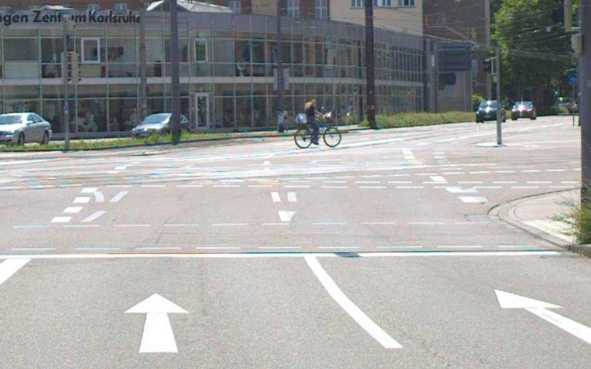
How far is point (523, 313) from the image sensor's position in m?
17.7

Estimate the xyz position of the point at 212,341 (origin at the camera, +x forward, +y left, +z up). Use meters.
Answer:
(15.35, 0.56, -1.06)

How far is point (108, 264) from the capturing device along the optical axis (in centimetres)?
2317

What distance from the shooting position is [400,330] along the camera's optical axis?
16.0 meters

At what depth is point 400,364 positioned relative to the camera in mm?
13953

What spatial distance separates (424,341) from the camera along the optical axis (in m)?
15.3

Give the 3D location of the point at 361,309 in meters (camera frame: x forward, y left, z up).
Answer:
(17.87, -0.52, -0.97)

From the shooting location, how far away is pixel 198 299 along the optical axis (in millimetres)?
18601

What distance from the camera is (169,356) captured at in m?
14.3

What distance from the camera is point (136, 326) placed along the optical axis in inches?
641

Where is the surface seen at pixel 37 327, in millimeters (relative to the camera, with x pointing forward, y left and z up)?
(16140, 1837, -1012)

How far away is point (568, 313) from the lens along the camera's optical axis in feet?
57.9
